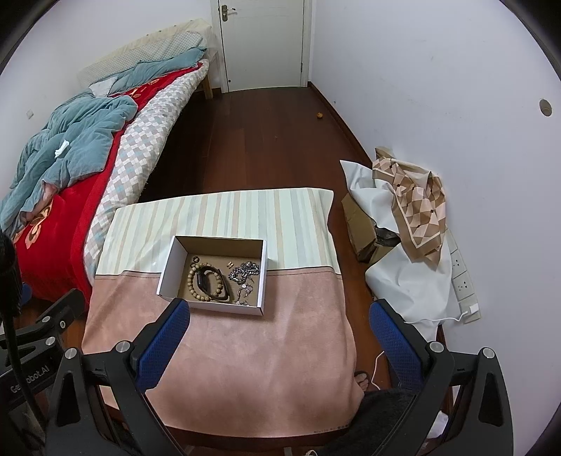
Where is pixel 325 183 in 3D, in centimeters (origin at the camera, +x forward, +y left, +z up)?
(117.4, -26.1, 30.9)

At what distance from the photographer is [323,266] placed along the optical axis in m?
0.427

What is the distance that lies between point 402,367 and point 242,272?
14.62 inches

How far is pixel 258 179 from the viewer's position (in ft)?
3.900

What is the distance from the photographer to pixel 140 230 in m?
0.473

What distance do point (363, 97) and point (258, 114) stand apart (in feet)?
2.961

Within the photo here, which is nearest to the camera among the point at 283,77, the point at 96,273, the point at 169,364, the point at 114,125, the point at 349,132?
the point at 169,364

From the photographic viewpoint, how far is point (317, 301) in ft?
1.285

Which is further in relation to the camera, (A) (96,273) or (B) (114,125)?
(B) (114,125)

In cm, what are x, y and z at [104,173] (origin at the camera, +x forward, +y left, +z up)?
(53.4, 59.3, 22.0)

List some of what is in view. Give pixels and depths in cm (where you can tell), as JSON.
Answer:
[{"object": "silver chain", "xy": [244, 272]}, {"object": "shallow cardboard box", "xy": [169, 268], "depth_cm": 36.1}, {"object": "wooden bead bracelet", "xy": [191, 281]}, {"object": "patterned scarf", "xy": [414, 203], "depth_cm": 68.8}, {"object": "cloth-covered table", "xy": [245, 344], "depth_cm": 35.0}, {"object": "door", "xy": [263, 42]}]

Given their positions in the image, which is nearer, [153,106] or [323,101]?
[153,106]

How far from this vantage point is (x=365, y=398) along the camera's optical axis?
0.321 meters

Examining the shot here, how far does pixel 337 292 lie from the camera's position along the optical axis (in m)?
0.405

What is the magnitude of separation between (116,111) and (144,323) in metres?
0.916

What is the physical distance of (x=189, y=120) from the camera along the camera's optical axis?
1.605 meters

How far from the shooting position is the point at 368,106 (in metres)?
1.017

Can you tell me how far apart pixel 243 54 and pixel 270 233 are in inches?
84.57
